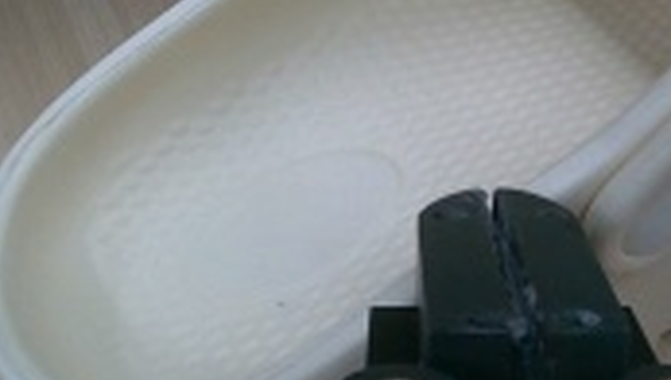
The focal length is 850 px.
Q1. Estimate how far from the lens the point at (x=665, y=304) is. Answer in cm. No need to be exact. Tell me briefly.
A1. The depth is 13 cm.

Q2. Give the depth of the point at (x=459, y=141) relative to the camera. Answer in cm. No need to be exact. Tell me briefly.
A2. It's roughly 18 cm from the lens.

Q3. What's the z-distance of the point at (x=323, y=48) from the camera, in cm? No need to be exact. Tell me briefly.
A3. Close to 19 cm.

